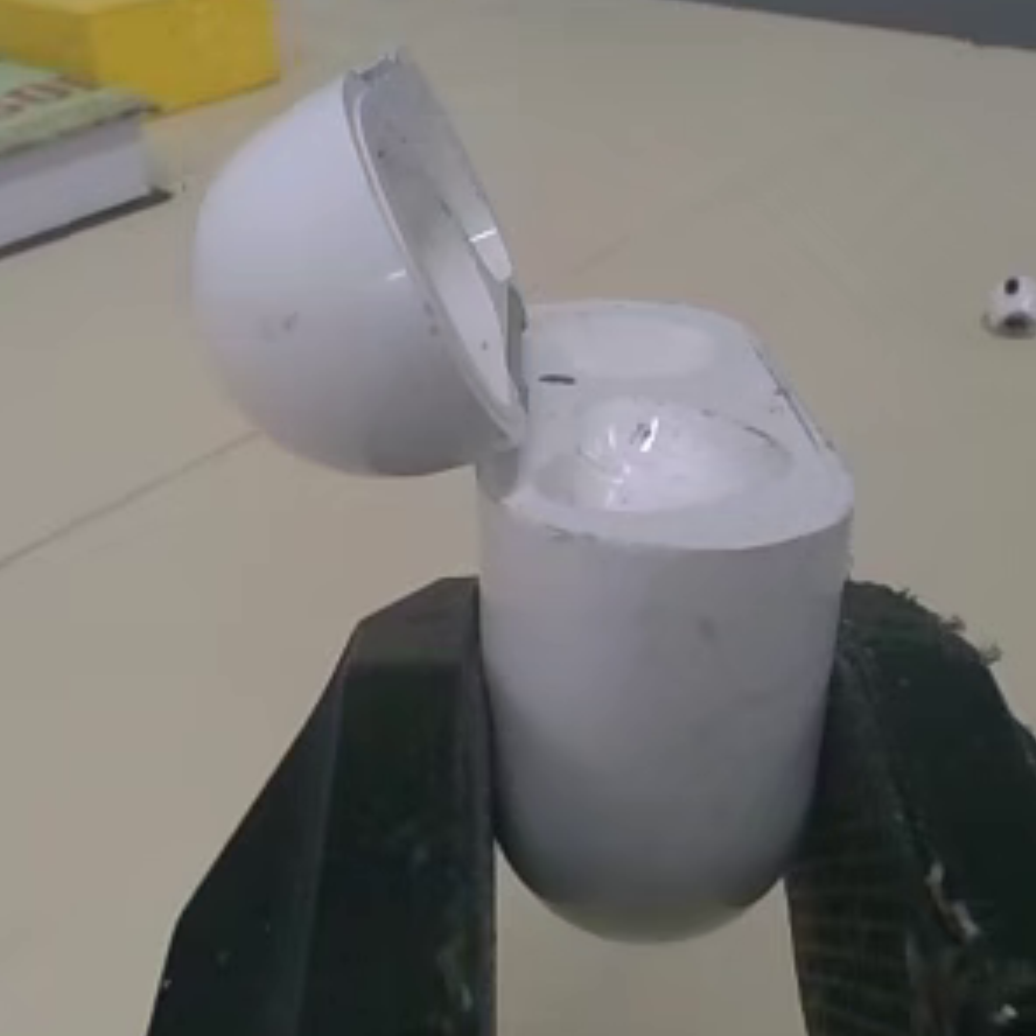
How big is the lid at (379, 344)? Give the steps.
Physical size ≈ 2.0 cm
Edges: (275, 120), (438, 469)
Apparent size = √((438 − 275)² + (469 − 120)²) = 385 px
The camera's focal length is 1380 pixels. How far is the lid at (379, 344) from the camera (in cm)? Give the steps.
Depth = focal length × physical size ÷ apparent size = 1380 × 2.0 ÷ 385 = 7.2 cm
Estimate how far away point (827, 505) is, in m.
0.072
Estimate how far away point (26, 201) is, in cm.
45.7
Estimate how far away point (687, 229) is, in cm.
45.6
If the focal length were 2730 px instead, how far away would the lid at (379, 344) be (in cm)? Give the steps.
Depth = focal length × physical size ÷ apparent size = 2730 × 2.0 ÷ 385 = 14.2 cm
